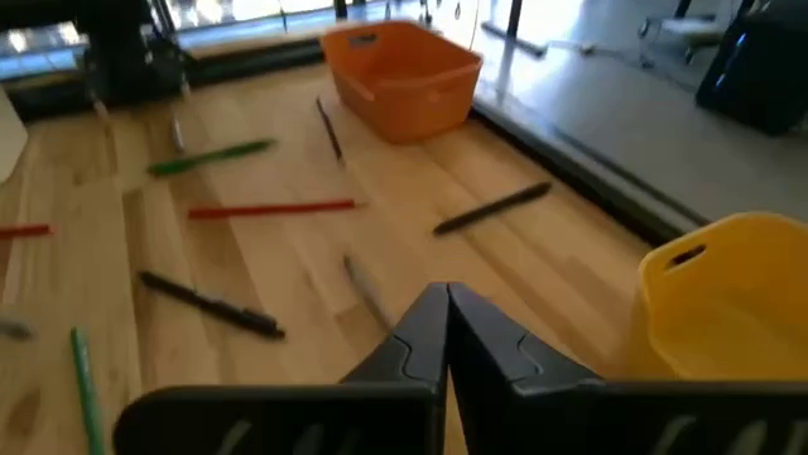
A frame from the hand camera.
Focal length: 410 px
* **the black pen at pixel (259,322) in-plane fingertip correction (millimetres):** left: 122 and down: 114
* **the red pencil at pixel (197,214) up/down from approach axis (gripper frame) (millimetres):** down: 68
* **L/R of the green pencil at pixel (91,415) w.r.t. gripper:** left
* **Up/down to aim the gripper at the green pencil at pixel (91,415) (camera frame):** down
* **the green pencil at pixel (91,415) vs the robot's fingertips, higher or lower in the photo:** lower
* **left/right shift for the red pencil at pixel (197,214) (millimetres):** left: 216
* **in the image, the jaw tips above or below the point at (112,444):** above
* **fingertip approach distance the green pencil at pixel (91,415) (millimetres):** 98
